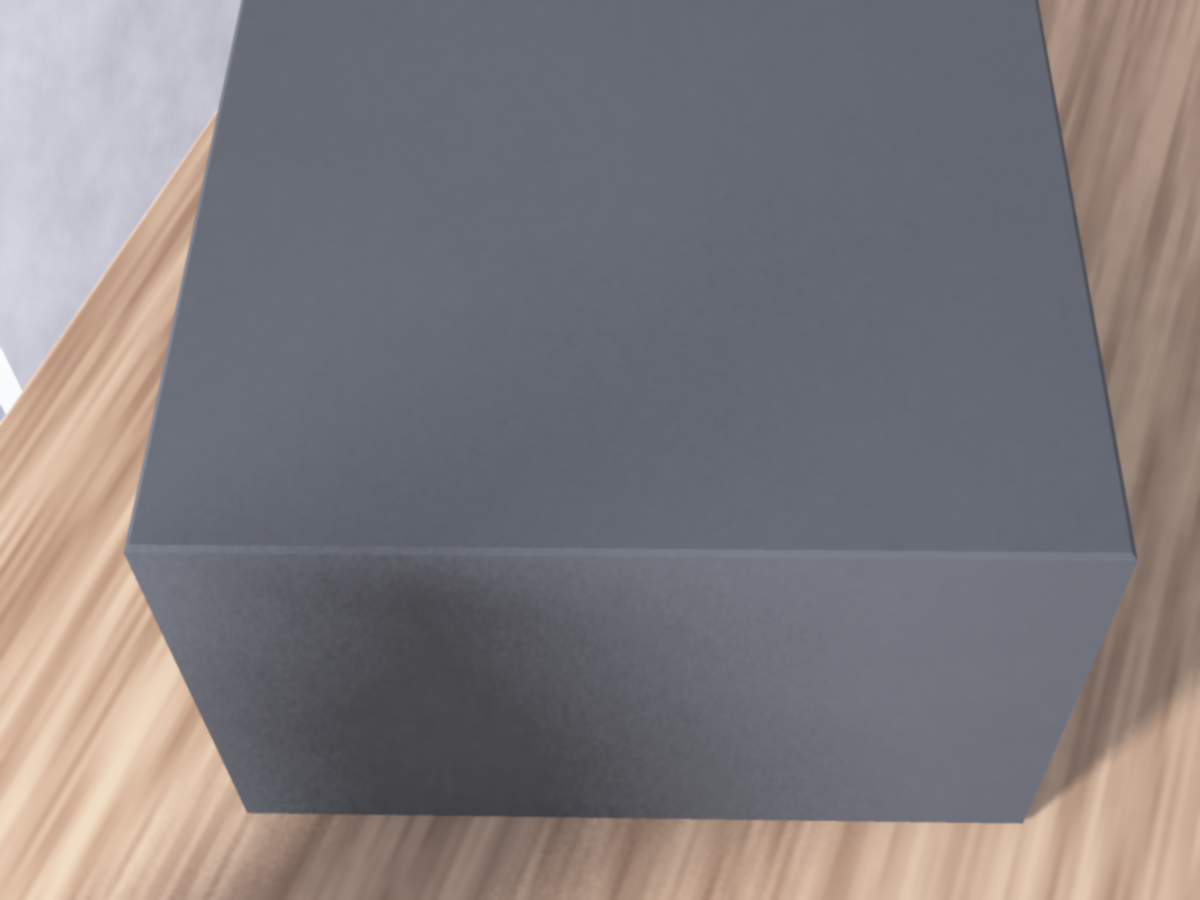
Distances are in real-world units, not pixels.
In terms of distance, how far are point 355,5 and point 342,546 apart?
10.7 centimetres

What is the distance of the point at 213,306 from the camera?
25.6 cm

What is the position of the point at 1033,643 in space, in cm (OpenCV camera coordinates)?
(6.2, 2.7, 24.7)

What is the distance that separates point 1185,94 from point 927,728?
199 mm

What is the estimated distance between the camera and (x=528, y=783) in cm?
29.1

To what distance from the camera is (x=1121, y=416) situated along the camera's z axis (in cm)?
34.9

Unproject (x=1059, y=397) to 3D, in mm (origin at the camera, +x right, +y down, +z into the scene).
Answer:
(64, -7, 243)

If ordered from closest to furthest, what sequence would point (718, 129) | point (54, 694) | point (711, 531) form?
point (711, 531) < point (718, 129) < point (54, 694)

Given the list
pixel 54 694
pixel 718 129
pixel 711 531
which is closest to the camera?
pixel 711 531

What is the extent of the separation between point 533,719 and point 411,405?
5.7 centimetres

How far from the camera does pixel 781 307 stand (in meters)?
0.253

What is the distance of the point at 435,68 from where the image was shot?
11.18 inches

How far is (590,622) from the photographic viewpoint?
245mm

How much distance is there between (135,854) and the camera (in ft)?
0.987

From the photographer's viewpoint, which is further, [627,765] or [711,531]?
[627,765]

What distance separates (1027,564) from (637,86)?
4.04 inches

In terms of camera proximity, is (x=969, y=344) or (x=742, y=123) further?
(x=742, y=123)

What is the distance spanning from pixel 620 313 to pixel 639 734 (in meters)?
0.068

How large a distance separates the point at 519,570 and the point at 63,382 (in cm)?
16.4

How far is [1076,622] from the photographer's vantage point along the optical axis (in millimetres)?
242

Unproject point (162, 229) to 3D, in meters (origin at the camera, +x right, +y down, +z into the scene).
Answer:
(-0.097, -0.049, 0.384)

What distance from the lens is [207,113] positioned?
1.559m

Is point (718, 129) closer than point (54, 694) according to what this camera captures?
Yes
